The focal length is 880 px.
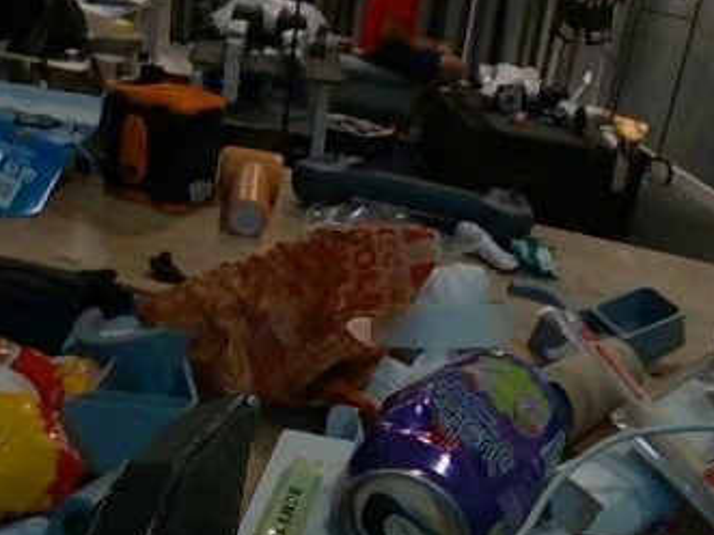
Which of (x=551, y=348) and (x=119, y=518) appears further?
(x=551, y=348)

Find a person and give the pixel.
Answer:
[404, 1]

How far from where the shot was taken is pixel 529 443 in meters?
0.35

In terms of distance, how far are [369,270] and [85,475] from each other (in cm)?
16.9

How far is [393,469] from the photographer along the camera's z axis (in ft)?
1.01

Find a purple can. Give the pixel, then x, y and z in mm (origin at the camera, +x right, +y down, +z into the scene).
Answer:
(445, 477), at (31, 74, 308)

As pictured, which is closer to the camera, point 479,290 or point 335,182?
point 479,290

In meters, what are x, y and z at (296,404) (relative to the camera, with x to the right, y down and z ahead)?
(-0.028, 0.065, 0.421)

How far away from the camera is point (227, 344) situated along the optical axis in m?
0.43

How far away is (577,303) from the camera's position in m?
0.65

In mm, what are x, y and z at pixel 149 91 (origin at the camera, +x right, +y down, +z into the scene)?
(-156, -132, 700)

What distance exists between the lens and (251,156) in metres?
0.75

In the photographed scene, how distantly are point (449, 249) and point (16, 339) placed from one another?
0.35m

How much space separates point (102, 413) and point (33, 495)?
40 millimetres

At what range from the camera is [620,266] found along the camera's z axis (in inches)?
29.37

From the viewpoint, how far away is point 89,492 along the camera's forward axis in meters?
0.32

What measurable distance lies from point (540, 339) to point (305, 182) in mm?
317

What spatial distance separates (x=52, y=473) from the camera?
316mm

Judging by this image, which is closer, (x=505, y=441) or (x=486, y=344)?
(x=505, y=441)
